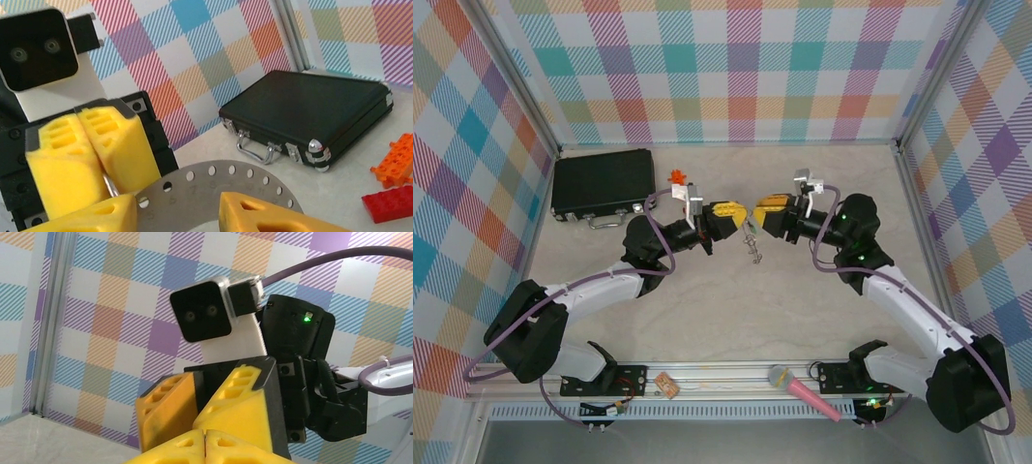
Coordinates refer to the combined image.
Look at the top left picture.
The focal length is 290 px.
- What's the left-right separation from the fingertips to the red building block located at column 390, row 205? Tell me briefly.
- That's 282 mm right.
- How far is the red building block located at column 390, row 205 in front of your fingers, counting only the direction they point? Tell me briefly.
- 211 mm more.
